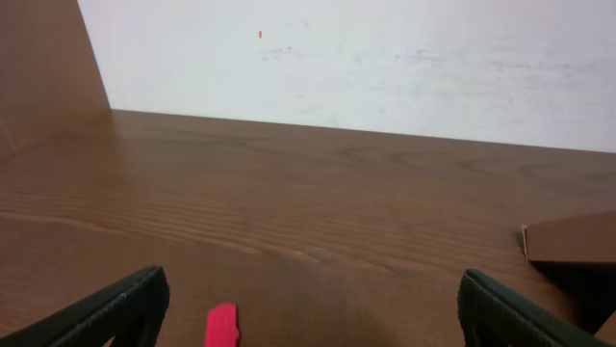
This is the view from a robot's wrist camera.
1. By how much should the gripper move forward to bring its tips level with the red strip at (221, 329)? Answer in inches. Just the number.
3.9
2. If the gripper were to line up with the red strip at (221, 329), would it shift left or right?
left
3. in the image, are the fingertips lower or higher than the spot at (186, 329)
higher
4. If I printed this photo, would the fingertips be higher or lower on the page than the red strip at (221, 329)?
higher
